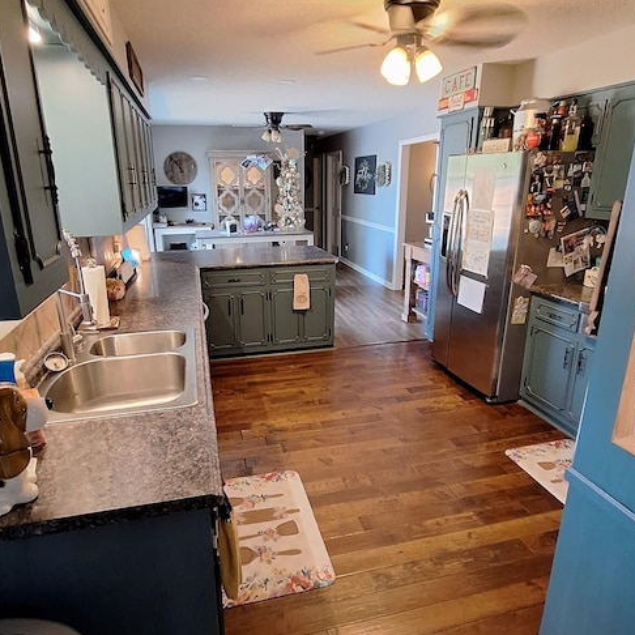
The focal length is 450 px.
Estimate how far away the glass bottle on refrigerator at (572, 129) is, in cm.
289.3
